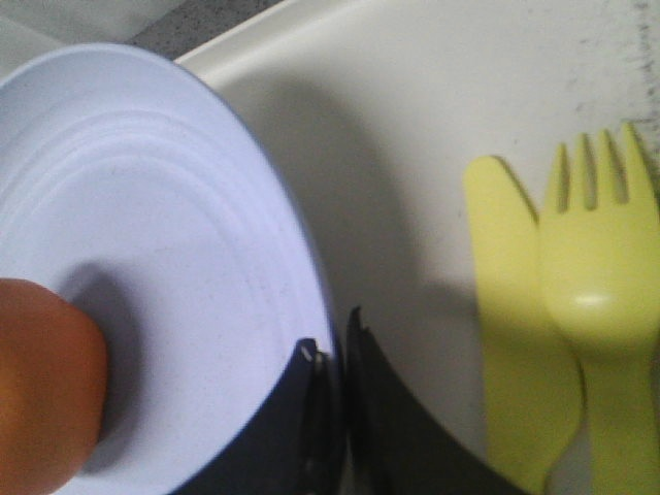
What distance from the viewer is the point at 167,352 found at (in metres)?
0.169

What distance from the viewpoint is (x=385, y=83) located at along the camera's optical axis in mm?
177

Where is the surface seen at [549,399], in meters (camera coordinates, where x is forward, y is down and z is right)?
(0.115, 0.037, 0.050)

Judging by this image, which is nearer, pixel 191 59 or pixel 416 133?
pixel 416 133

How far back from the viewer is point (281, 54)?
8.59 inches

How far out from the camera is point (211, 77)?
248 mm

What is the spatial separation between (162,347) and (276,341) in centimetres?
5.1

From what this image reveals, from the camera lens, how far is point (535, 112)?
0.454ft

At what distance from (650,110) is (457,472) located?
100 millimetres

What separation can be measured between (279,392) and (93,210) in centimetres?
13.8

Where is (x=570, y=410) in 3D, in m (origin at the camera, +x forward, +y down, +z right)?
(0.112, 0.038, 0.053)

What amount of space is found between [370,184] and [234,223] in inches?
1.86

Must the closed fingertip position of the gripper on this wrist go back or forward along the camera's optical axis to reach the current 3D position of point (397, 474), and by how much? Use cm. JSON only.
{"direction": "back", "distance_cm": 5.2}

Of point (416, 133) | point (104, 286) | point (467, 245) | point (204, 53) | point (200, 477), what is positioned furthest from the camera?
point (204, 53)

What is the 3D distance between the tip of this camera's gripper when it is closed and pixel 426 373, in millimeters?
34

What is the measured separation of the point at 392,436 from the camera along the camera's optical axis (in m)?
0.074

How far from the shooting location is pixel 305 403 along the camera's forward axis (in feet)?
0.275

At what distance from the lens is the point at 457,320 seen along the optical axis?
13.8 centimetres

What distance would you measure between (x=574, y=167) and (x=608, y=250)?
2.4cm

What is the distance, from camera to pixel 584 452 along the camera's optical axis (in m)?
0.109

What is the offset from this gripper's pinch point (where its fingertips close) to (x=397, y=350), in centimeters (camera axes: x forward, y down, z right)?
(3.0, 0.1, 1.7)

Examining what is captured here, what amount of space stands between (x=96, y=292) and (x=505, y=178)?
149mm

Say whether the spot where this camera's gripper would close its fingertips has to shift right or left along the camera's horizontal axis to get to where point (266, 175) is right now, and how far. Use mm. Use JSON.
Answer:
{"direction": "left", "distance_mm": 19}

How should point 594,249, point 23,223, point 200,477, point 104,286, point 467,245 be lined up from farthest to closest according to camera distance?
point 23,223, point 104,286, point 467,245, point 594,249, point 200,477

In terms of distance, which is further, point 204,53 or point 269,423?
point 204,53

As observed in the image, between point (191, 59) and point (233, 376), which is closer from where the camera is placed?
point (233, 376)

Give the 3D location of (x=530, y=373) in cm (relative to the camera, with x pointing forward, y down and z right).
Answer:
(11.9, 3.2, 4.8)
